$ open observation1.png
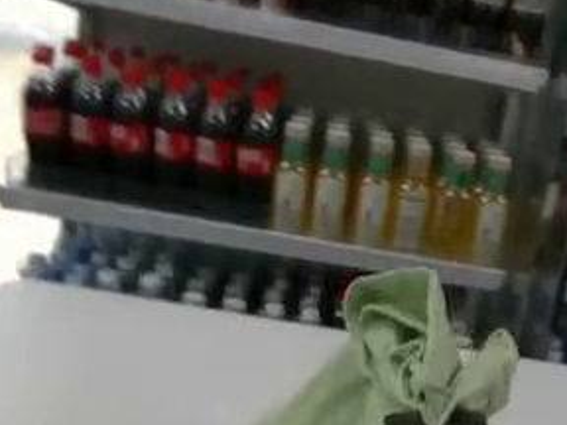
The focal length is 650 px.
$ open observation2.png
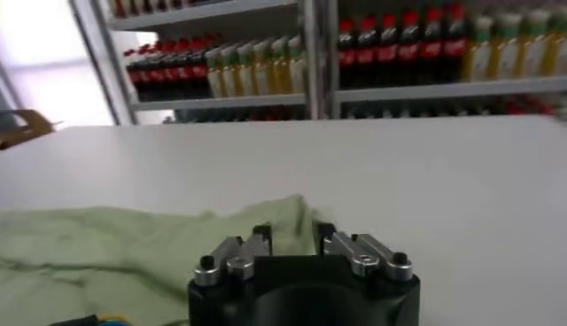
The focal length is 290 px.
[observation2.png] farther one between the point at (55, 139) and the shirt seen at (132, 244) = point at (55, 139)
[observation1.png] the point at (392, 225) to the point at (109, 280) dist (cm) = 52.3
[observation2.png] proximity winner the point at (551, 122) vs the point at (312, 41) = point at (551, 122)
